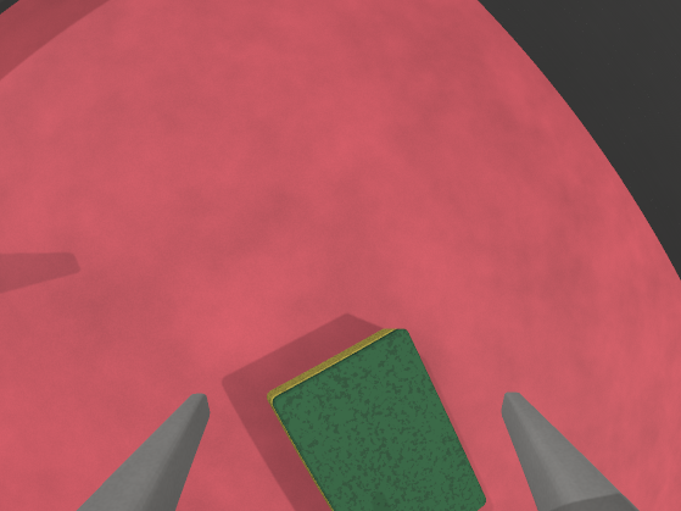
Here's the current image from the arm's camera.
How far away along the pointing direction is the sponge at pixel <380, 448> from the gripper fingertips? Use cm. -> around 7.5 centimeters
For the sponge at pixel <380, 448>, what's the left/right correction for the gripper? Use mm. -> right by 12 millimeters
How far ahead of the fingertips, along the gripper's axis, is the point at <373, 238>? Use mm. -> around 146 millimeters
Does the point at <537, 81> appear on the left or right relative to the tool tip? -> right
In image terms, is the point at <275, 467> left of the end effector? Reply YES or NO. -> YES
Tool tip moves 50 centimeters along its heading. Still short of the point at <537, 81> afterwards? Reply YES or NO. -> NO
